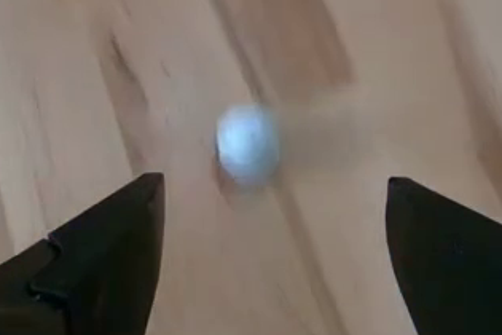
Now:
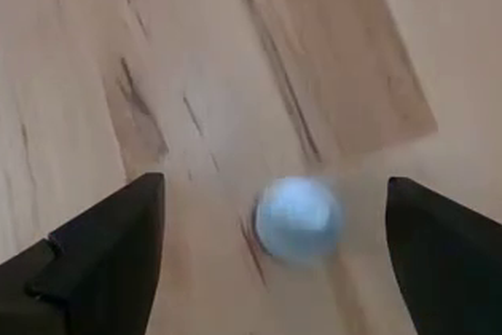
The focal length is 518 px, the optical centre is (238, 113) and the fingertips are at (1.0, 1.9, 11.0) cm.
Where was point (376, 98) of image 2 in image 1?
[311, 59]
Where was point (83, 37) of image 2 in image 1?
[80, 23]
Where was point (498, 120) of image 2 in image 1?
[405, 75]
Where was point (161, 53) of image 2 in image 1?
[143, 32]
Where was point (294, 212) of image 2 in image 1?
[248, 145]
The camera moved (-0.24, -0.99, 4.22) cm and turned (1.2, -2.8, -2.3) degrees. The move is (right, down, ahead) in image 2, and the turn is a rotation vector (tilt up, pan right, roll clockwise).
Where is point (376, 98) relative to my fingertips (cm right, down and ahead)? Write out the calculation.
Same point in image 1: (311, 59)
Lens distortion: small
Corrected for the turn = (311, 59) rotated by (-1.2, 2.8, 2.3) degrees = (339, 73)
Parallax in x = 339 - 376 = -37 px
Pixels from centre = 339 - 238 = 101 px
Depth = (focal length × move right - pixels from centre × move ahead) / parallax = (518 × (-0.24) - 101 × 4.22) / (-37) = (-124.32 - 426.22) / (-37) = -550.54 / (-37) = 14.9 cm
Right of the camera = (x - centre x) × depth / focal length = (376 - 238) × 14.9 / 518 = 4.0 cm
Down from the camera = (y - centre y) × depth / focal length = (98 - 113) × 14.9 / 518 = -0.4 cm
Offset = (right, down, depth) - fingertips = (4.0, -0.4, 14.9) - (1.0, 1.9, 11.0) = (3.0, -2.3, 3.9) cm
Would the fingertips close on that exact spot? no
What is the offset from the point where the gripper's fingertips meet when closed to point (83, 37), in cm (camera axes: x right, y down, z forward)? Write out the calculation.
Same point in image 1: (80, 23)
Lens distortion: small
Corrected for the turn = (80, 23) rotated by (-1.2, 2.8, 2.3) degrees = (111, 30)
Parallax in x = 111 - 83 = 28 px
Pixels from centre = 111 - 238 = -127 px
Depth = (focal length × move right - pixels from centre × move ahead) / parallax = (518 × (-0.24) - (-127) × 4.22) / 28 = (-124.32 - (-535.94)) / 28 = 411.62 / 28 = 14.7 cm
Right of the camera = (x - centre x) × depth / focal length = (83 - 238) × 14.7 / 518 = -4.4 cm
Down from the camera = (y - centre y) × depth / focal length = (37 - 113) × 14.7 / 518 = -2.2 cm
Offset = (right, down, depth) - fingertips = (-4.4, -2.2, 14.7) - (1.0, 1.9, 11.0) = (-5.4, -4.1, 3.7) cm
Would the fingertips close on that exact spot? no
